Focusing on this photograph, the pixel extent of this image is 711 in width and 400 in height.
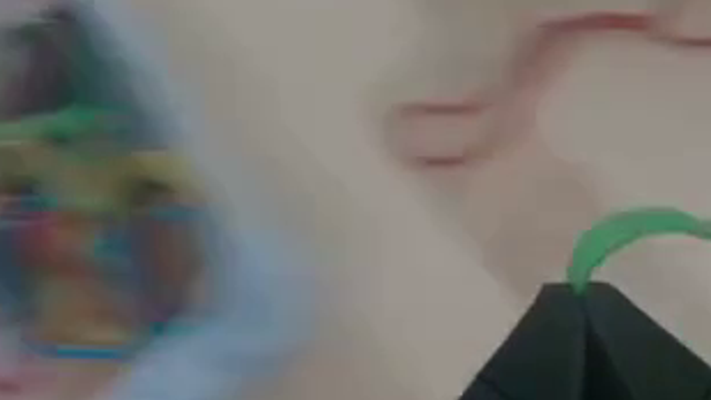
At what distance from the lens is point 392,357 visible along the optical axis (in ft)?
0.843

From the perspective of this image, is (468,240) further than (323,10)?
No

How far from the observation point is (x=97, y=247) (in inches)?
11.72

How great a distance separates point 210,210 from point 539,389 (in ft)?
0.764

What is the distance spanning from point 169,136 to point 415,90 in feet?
0.321

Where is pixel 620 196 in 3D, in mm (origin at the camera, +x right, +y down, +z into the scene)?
(90, -1, 243)

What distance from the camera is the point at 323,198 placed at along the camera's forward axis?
0.279m

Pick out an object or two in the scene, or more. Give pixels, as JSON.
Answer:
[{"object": "thin red band", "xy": [546, 63]}]

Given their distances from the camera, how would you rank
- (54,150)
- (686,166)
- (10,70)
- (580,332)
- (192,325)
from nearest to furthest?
1. (580,332)
2. (686,166)
3. (192,325)
4. (54,150)
5. (10,70)

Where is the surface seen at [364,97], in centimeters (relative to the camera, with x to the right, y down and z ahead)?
(0.5, -3.8, 28.3)

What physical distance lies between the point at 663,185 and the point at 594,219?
0.026 meters

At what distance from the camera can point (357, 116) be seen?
0.926 ft

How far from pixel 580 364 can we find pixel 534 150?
0.618 ft

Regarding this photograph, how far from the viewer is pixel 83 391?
0.289 metres

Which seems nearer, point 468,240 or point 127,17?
point 468,240

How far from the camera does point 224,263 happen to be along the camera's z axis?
0.934 feet

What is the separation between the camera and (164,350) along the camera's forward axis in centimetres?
28.4

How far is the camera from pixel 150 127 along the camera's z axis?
30.8 centimetres
